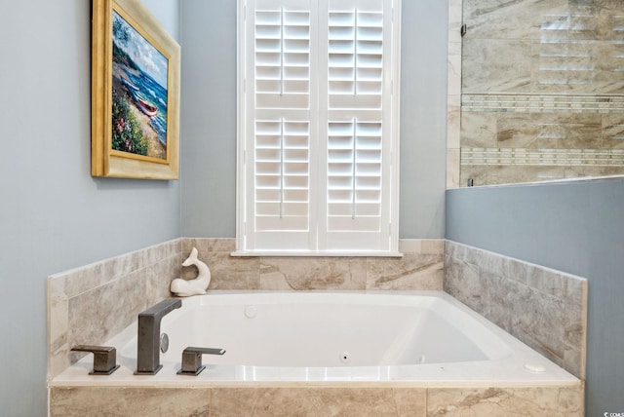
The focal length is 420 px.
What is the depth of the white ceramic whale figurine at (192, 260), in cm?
236.7
